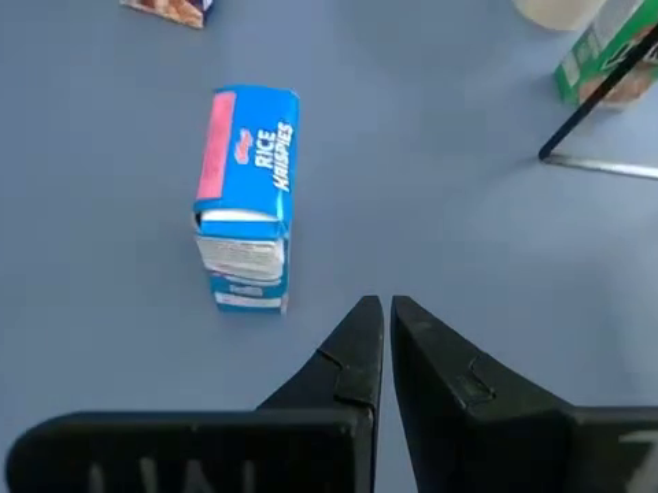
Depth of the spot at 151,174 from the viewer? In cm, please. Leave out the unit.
32.0
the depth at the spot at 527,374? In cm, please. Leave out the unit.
29.7
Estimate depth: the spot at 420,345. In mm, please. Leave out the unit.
77
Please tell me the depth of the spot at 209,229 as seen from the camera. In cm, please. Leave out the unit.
17.8
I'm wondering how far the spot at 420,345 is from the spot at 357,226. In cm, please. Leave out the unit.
25.4
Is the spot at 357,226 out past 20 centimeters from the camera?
Yes
